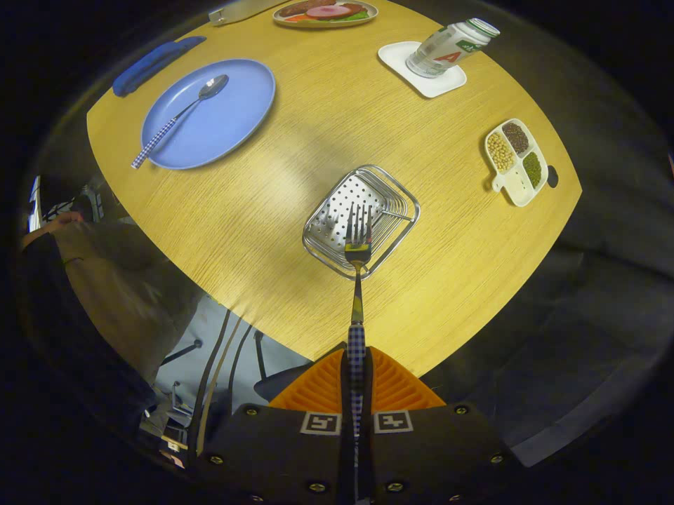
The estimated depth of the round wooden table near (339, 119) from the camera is 26 centimeters.
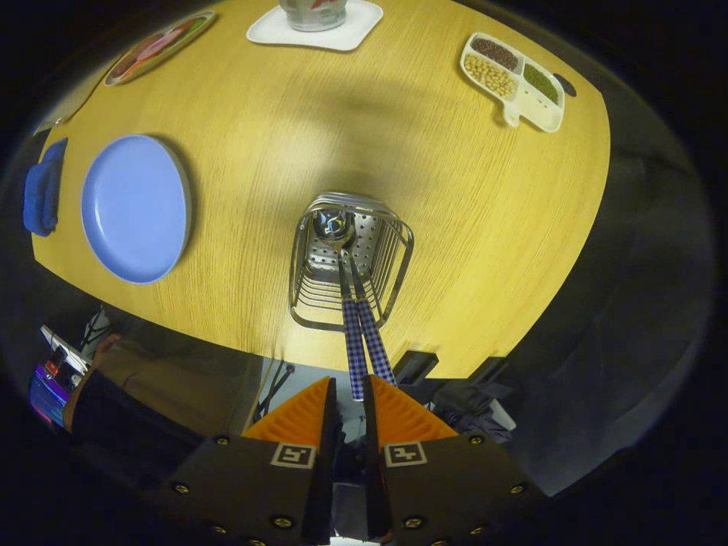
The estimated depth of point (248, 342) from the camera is 32 centimeters.
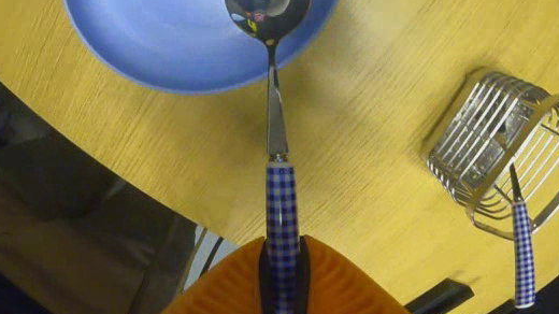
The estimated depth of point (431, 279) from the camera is 35 centimeters.
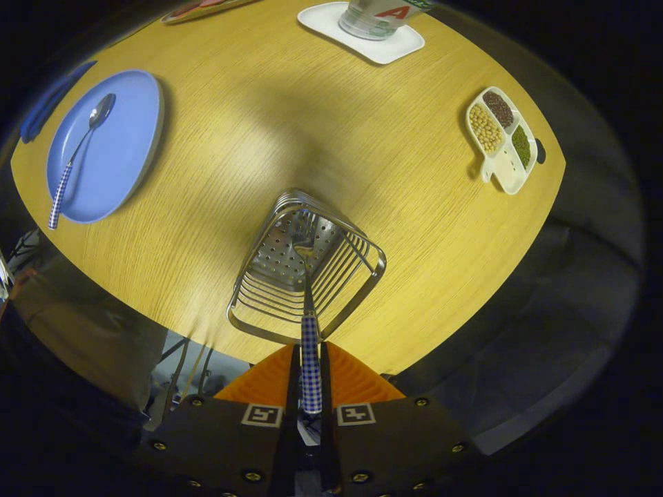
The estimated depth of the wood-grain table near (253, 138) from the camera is 18 centimeters.
